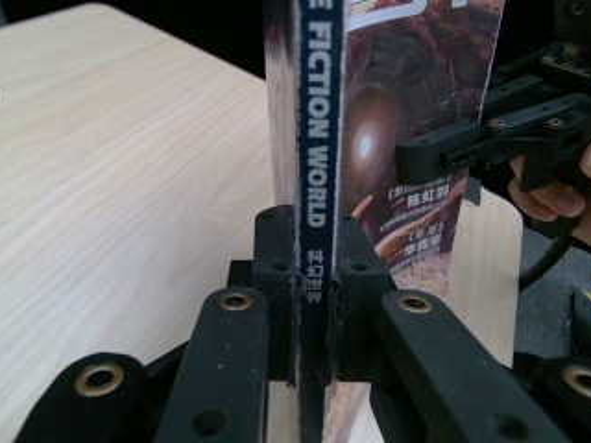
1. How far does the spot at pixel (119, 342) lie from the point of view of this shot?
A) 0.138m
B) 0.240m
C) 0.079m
B)
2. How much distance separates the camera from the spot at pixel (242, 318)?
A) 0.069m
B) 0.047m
A)
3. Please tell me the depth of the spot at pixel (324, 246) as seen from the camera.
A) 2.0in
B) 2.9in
B)
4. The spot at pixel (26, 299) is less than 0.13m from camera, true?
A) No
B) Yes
A)
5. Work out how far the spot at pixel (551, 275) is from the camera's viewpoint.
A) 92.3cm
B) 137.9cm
B)
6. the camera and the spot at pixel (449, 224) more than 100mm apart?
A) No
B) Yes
B)
